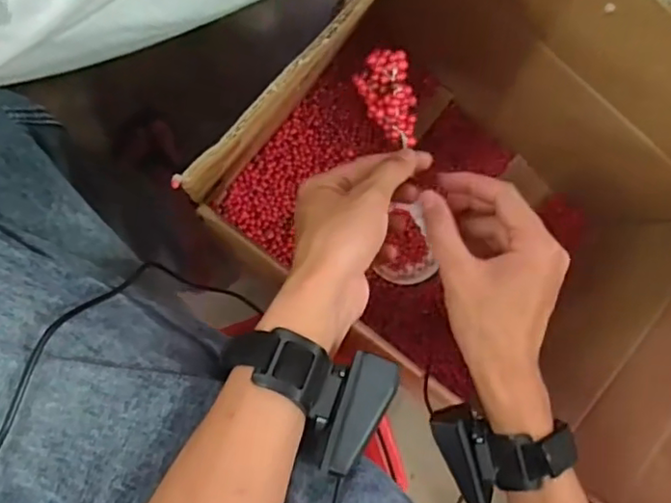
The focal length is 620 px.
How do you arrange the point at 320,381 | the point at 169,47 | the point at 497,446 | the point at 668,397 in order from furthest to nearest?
the point at 169,47, the point at 668,397, the point at 497,446, the point at 320,381

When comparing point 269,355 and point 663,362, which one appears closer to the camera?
point 269,355

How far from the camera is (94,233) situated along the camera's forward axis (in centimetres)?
43.2

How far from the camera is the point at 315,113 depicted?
0.772m

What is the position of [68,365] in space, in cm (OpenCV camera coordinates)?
(-13.4, 5.7, 30.9)

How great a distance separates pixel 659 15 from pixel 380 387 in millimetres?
330

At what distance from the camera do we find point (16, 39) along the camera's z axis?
0.820 feet

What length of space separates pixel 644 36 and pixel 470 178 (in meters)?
0.183

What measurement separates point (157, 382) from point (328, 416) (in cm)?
9.6

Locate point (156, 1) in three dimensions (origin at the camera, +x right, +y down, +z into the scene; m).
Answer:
(-0.107, -0.150, 0.369)

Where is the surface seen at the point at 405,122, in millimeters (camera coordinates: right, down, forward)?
(51, -93, 447)

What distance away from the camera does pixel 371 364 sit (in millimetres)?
356

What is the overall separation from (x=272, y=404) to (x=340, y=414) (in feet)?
0.134

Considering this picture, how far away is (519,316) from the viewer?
1.305 feet

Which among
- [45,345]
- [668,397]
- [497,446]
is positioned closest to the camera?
[45,345]

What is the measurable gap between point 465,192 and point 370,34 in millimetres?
426

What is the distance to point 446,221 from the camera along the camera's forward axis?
1.365ft

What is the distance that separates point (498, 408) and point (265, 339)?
0.159 m

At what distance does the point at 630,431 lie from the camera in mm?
532

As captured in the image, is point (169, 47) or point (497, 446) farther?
point (169, 47)

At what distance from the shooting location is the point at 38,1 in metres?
0.240

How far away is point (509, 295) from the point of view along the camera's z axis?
398 millimetres

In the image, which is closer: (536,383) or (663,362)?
(536,383)
